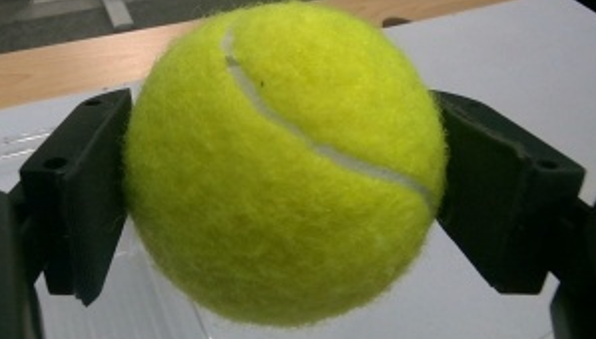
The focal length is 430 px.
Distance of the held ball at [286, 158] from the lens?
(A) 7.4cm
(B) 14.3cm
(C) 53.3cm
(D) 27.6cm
A
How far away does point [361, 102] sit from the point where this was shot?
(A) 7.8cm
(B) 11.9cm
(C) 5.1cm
A
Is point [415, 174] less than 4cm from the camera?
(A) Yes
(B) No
B
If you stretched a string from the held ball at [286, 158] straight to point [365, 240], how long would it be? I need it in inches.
0.8in
